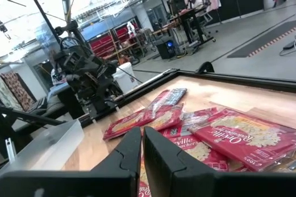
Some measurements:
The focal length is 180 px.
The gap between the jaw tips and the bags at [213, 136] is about 280 millimeters.
